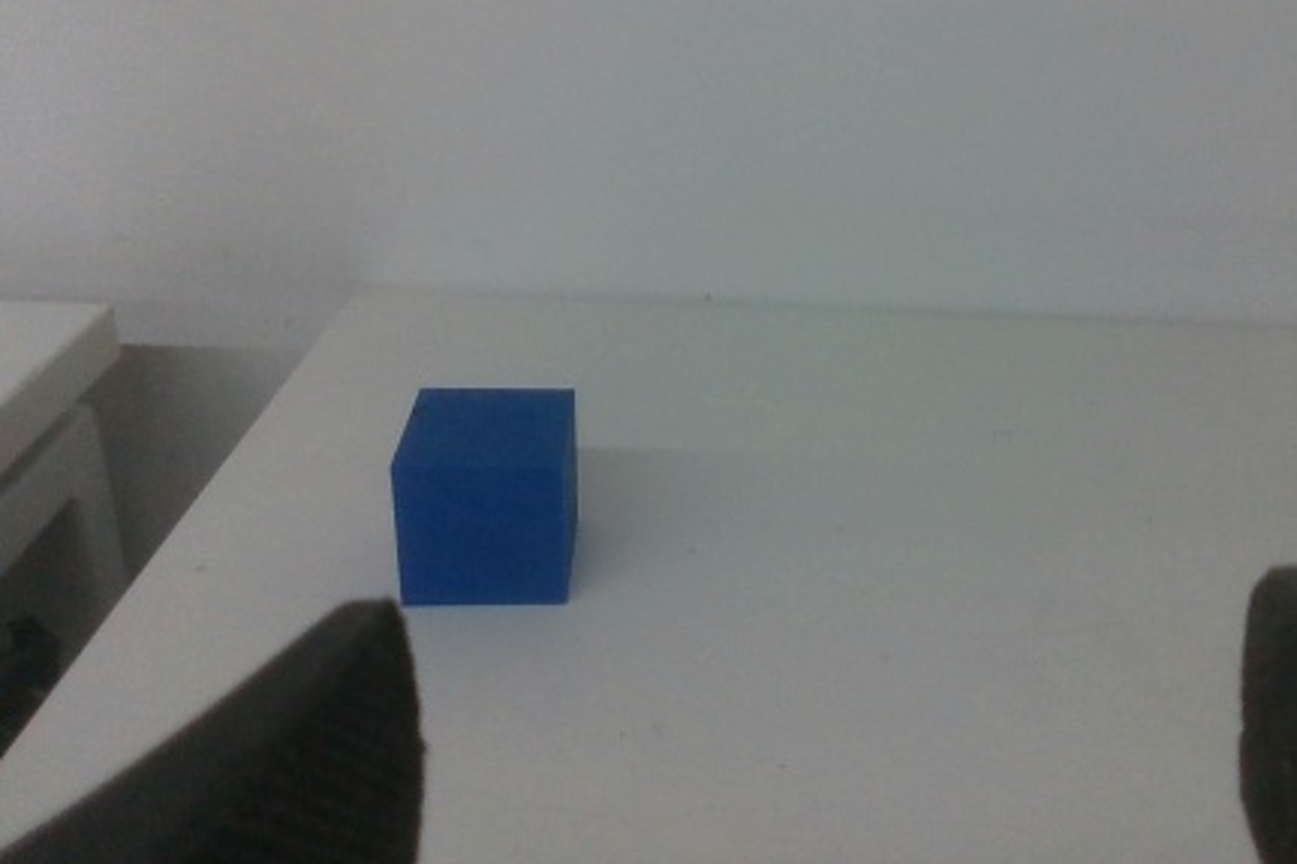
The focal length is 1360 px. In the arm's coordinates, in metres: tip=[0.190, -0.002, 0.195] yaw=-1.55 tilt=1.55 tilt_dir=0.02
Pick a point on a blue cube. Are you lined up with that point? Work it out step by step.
Blue cube: pixel (485, 453)
Where the gripper would land if it went straight down: below the image
Gap right in the image ≈ -0.094 m
Gap up in the image ≈ 0.276 m
Image right, in the arm's axes = (cos(yaw), sin(yaw)) = (cos(-1.55), sin(-1.55)) = (0.021, -1.000)
Image up, in the arm's axes = (-sin(yaw), cos(yaw)) = (1.000, 0.021)
Move = gap right × image right + gap up × image up = -0.094 × (0.021, -1.000) + 0.276 × (1.000, 0.021) = (0.274, 0.100) m
Goal = tip + move = (0.190, -0.002) + (0.274, 0.100) = (0.464, 0.098) m
Distance to move = √(0.274² + 0.100²) = 0.292 m
Lined up (within 0.02 m)? 0.292 ≥ 0.02, so no
